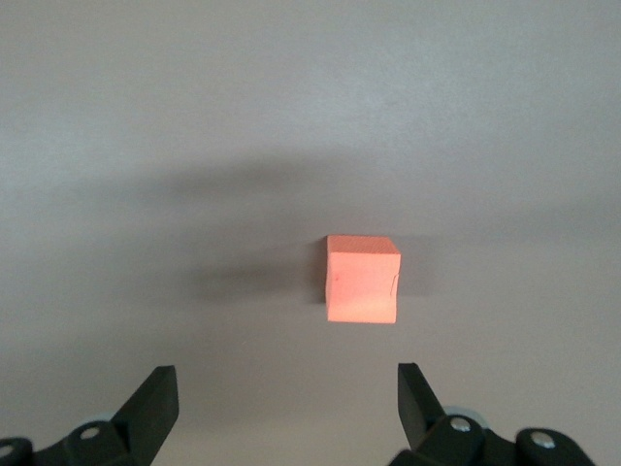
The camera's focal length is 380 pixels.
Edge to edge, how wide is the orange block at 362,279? 2.5 inches
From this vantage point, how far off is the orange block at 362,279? 12.7 inches
